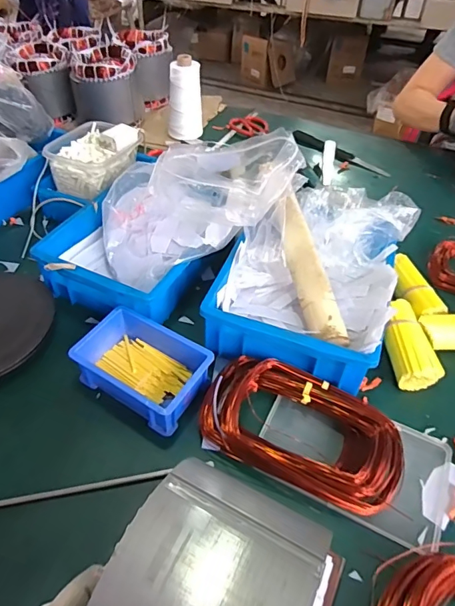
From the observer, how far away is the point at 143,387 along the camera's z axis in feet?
1.737

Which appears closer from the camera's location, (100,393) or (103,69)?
(100,393)

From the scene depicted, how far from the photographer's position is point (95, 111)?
3.325 feet

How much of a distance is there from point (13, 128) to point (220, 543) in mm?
737

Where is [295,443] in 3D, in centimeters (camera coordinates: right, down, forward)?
(7.1, 15.0, 50.6)

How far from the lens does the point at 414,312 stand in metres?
0.606

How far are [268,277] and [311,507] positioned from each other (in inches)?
10.82

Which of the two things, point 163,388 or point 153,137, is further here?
point 153,137

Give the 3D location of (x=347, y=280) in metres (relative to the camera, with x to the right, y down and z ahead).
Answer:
(0.151, -0.031, 0.590)

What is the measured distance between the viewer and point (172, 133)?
1033 mm

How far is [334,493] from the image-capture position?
471mm

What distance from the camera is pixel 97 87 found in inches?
37.98

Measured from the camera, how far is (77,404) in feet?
1.766

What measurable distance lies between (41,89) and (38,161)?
37.3 cm

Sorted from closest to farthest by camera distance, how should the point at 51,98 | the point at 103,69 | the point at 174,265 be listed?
1. the point at 174,265
2. the point at 103,69
3. the point at 51,98

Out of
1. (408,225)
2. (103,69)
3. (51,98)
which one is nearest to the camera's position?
(408,225)

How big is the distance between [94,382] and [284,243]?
29.6cm

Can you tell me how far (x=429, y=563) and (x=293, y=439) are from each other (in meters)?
0.155

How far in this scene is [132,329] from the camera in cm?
59.0

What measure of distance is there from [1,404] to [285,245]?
408 millimetres

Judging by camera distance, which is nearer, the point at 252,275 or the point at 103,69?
the point at 252,275

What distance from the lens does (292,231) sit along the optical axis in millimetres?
610

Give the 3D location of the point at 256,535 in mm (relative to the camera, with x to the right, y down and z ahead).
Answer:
(15, 129, 265)
